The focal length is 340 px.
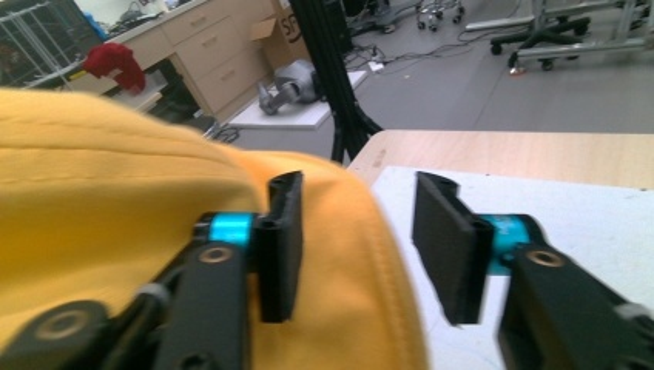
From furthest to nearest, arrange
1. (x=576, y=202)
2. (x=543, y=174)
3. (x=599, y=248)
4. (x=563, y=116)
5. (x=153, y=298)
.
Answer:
(x=563, y=116), (x=543, y=174), (x=576, y=202), (x=599, y=248), (x=153, y=298)

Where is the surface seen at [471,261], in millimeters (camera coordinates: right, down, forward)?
(32, 17, 74)

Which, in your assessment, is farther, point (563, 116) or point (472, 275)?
point (563, 116)

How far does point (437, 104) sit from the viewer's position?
6.011ft

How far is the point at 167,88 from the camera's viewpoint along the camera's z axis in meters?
2.383

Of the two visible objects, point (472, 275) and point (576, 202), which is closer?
point (472, 275)

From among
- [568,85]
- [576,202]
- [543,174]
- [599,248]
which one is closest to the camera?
[599,248]

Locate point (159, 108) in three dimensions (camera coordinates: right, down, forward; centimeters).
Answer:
(-118.9, -53.8, 236.4)

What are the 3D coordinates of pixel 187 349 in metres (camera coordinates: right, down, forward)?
(-0.019, 0.023, 0.046)

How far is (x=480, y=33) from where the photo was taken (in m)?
2.339

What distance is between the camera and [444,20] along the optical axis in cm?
276.9

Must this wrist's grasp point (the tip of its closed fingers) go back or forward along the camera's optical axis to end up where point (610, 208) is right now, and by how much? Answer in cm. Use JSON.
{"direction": "forward", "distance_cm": 17.7}

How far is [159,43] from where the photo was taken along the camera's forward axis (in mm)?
2232

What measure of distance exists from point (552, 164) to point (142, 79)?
53.72 inches

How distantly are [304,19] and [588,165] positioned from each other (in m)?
0.959

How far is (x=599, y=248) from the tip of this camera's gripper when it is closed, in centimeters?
26.4

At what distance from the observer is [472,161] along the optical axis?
0.427 metres

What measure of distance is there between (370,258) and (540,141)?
1.319 feet

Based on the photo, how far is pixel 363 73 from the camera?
2451mm

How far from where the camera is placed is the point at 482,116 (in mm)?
1608

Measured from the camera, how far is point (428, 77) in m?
2.106

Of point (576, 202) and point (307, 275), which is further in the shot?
point (576, 202)

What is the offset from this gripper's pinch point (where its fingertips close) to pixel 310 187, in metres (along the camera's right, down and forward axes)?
(-0.015, -0.007, -0.009)

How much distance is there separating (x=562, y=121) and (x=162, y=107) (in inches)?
94.18

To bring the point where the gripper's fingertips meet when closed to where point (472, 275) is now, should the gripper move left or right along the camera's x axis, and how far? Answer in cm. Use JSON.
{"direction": "right", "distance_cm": 2.3}

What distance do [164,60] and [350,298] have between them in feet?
8.675

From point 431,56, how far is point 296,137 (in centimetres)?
113.2
